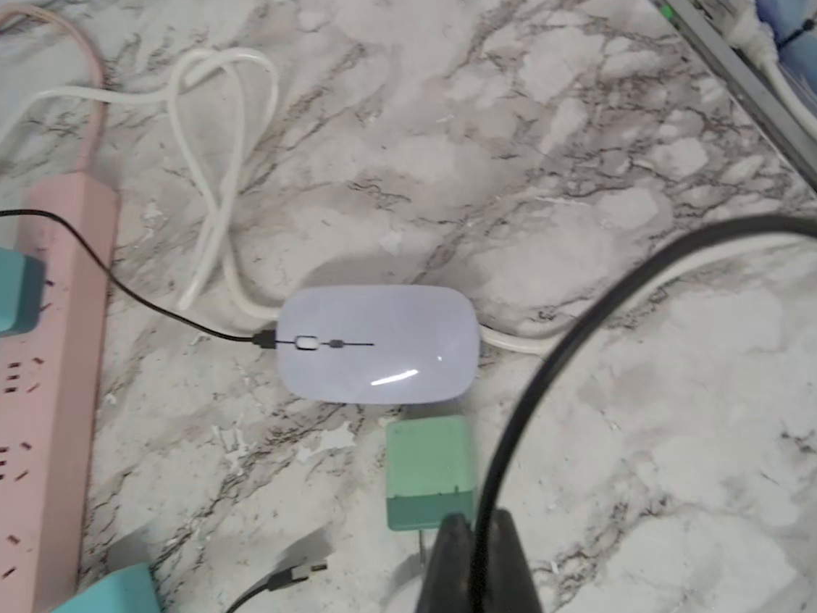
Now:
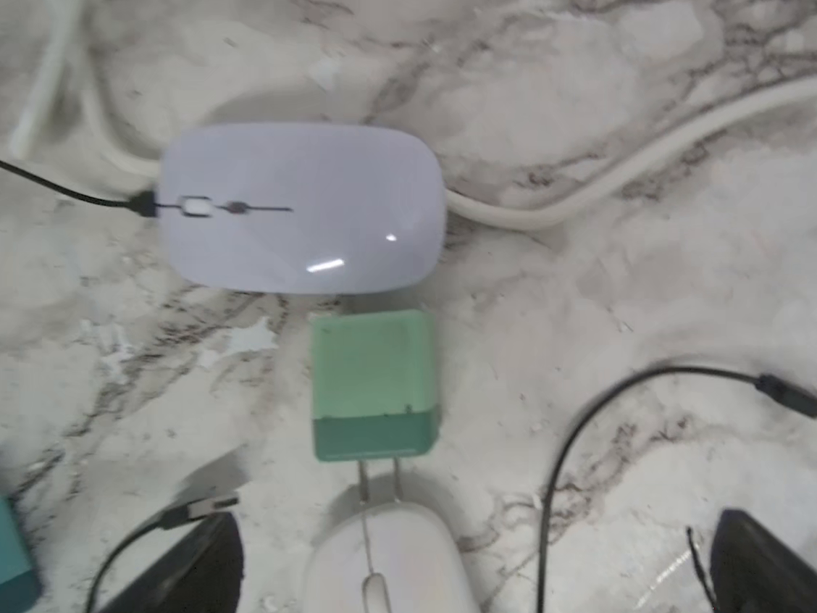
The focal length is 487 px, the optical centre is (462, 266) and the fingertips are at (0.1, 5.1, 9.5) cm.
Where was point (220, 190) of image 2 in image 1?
[324, 331]
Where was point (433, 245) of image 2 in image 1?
[470, 366]
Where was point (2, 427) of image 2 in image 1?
[148, 510]
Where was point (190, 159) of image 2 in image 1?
[303, 310]
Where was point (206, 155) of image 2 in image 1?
[315, 307]
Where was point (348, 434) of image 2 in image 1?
[412, 509]
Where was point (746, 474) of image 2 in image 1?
[716, 543]
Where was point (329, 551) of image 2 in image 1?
[393, 610]
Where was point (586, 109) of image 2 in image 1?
[577, 264]
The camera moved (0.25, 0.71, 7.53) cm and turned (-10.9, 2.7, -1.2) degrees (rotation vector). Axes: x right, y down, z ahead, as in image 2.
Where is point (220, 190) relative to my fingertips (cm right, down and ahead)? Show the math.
Match in image 1: (324, 331)
Lens distortion: small
With the camera's turn undone = (324, 331) rotated by (10.9, -2.7, 1.2) degrees = (299, 235)
Parallax in x = 299 − 220 = 79 px
Pixels from centre = 299 − 462 = -163 px
Depth = (focal length × move right − pixels from centre × move ahead) / parallax = (487 × 0.25 − (-163) × 7.53) / 79 = (121.75 − (-1227.39)) / 79 = 1349.14 / 79 = 17.1 cm
Right of the camera ≈ -8.5 cm
Down from the camera ≈ -2.5 cm
Offset = (right, down, depth) − fingertips = (-8.5, -2.5, 17.1) − (0.1, 5.1, 9.5) = (-8.6, -7.6, 7.6) cm
Between the fingers? no
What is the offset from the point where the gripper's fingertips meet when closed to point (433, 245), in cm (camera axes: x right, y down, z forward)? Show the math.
Match in image 1: (470, 366)
Lens distortion: small, but non-square pixels can throw off triangulation
Depth by eye ≈ 17.7 cm
Right of the camera = (x − centre x) × depth / focal length = (433 − 462) × 17.7 / 487 = -1.1 cm
Down from the camera = (y − centre y) × depth / focal length = (245 − 266) × 17.7 / 487 = -0.8 cm
Offset = (right, down, depth) − fingertips = (-1.1, -0.8, 17.7) − (0.1, 5.1, 9.5) = (-1.2, -5.9, 8.2) cm
Between the fingers? no
